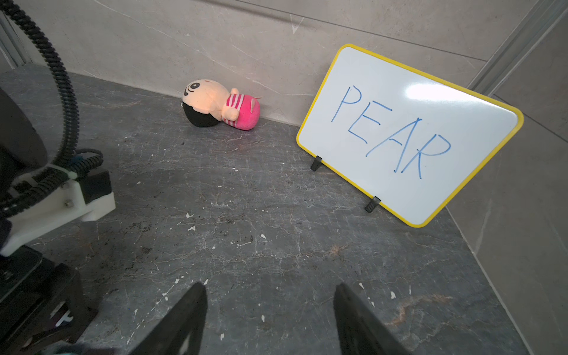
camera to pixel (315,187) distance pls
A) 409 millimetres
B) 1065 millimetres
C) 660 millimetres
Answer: A
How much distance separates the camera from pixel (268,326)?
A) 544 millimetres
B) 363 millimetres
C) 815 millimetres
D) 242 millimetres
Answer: D
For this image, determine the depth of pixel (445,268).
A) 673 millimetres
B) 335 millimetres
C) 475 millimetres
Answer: B
